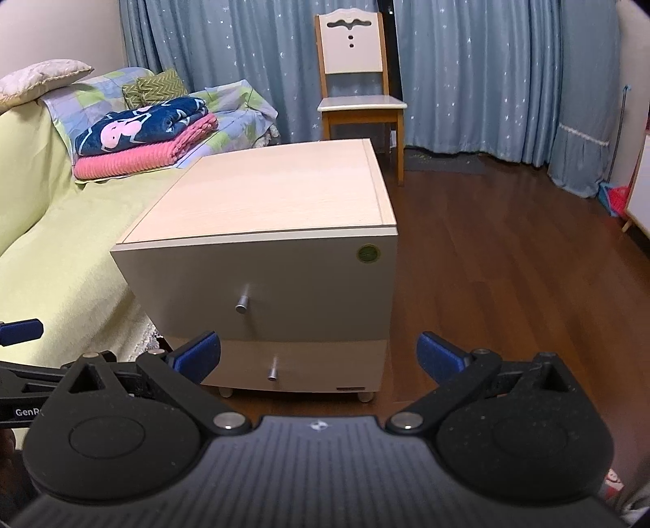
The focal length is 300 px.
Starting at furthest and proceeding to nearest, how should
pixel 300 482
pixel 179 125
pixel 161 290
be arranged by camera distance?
pixel 179 125 → pixel 161 290 → pixel 300 482

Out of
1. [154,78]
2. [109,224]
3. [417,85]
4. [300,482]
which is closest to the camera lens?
[300,482]

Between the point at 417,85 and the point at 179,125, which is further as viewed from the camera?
the point at 417,85

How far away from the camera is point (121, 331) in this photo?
44.8 cm

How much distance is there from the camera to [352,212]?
0.340m

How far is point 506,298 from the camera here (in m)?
0.785

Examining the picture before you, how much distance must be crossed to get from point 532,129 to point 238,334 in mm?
2010

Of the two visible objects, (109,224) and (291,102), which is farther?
(291,102)

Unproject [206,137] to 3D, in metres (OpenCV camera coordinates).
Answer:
(-0.434, -0.418, 1.012)

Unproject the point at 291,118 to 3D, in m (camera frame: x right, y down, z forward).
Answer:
(-0.181, -0.789, 1.684)

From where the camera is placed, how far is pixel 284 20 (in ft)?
4.292

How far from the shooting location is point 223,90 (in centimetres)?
139.5

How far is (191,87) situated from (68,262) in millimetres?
1512

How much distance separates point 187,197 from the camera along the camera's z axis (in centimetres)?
43.2

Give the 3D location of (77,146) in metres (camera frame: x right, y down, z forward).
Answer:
(-0.882, -0.371, 0.754)

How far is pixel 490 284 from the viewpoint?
84.2 centimetres

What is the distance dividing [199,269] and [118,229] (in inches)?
12.92

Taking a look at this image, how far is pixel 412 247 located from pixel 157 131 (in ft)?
3.086

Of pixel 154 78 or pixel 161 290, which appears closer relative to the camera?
pixel 161 290

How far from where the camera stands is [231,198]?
1.358ft

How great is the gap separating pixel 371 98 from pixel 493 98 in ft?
2.699

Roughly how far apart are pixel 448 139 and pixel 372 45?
740 mm

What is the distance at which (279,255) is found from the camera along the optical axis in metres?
0.325
